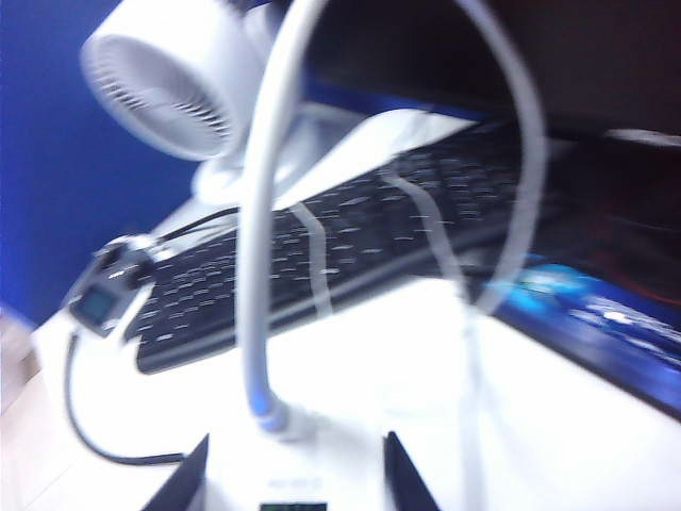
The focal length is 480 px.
> How far back from the lens is the keyboard seen at (356, 236)?
Options: 29.9 centimetres | 46.8 centimetres | 73.1 centimetres
46.8 centimetres
> i need the depth for the white fan seen at (176, 86)
Options: 104.4 centimetres | 177.6 centimetres | 61.4 centimetres
61.4 centimetres
> Which is at less depth: the spot at (330, 144) or the spot at (209, 247)?
Options: the spot at (209, 247) | the spot at (330, 144)
the spot at (209, 247)
